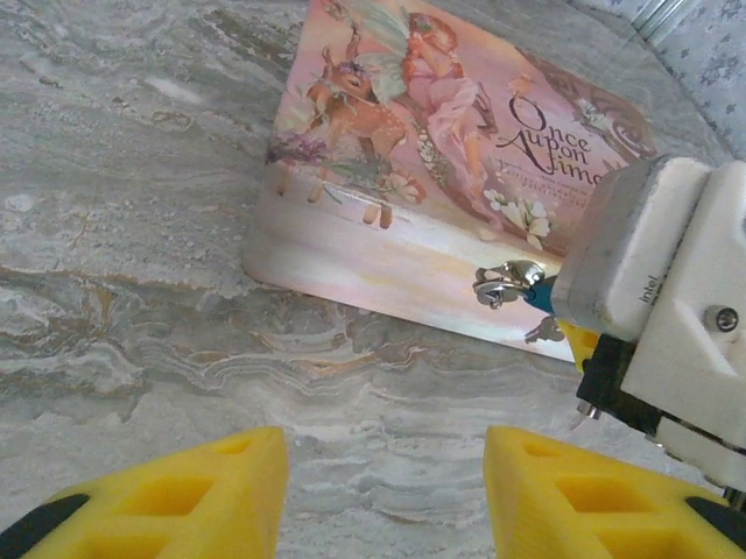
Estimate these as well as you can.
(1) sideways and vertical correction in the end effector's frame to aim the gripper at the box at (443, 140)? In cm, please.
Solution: right by 2.8 cm, up by 3.8 cm
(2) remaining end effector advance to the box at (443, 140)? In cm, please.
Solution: around 15.9 cm
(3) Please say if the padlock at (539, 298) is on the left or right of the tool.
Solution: right
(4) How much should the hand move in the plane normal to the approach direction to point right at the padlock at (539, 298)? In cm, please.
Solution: right by 7.0 cm, down by 2.6 cm
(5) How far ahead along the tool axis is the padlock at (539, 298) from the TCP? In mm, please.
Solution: around 116 mm
